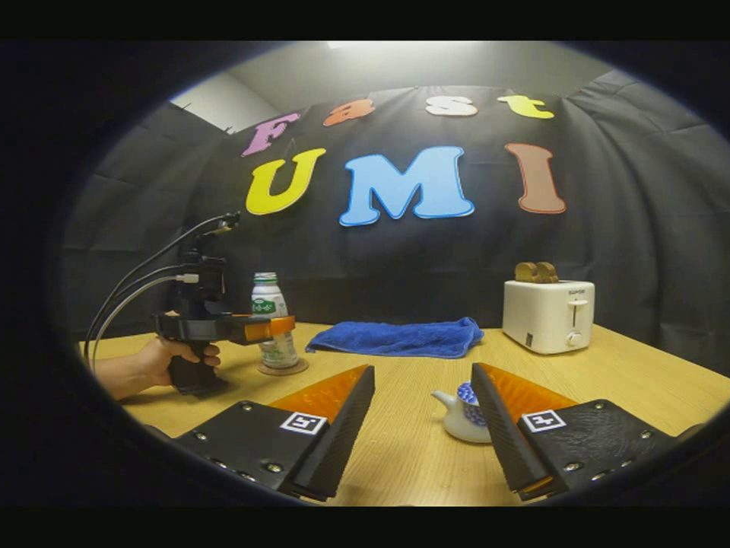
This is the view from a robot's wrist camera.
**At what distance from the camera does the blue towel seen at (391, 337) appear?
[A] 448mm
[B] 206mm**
[A] 448mm

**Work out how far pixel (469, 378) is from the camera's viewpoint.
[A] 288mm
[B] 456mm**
[A] 288mm

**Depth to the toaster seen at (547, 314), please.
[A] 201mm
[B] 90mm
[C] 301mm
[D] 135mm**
[C] 301mm

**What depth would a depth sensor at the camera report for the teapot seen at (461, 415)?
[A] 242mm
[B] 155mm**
[B] 155mm

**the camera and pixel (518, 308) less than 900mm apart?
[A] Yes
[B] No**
[A] Yes

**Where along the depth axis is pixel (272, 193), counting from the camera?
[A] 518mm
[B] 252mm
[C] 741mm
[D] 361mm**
[C] 741mm

